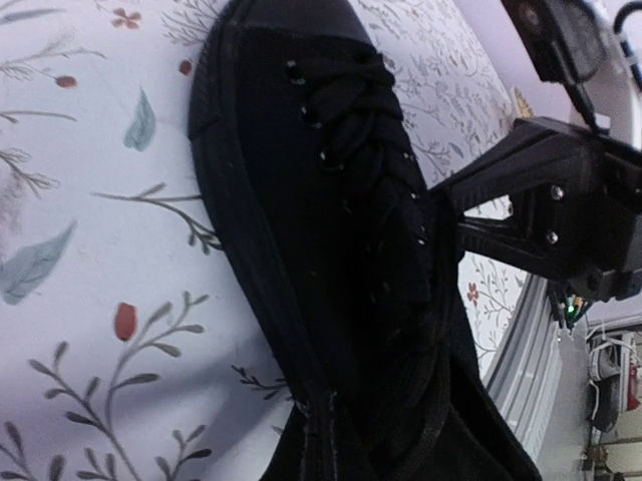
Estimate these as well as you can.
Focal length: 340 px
What's the distance to the point at column 557, row 156 from the camera position (cm)? Roughly is fine. Tell me briefly.
Answer: It's roughly 11cm from the lens.
How far does the point at column 85, row 306 sit from the point at column 180, row 270 (cm)? Roughly is fine. Tell me briefly.
Answer: I'd say 3cm.
what is distance of the point at column 529, row 198 to the camera
I need it in cm. Roughly is fine. Tell me briefly.
Answer: It's about 14cm away.
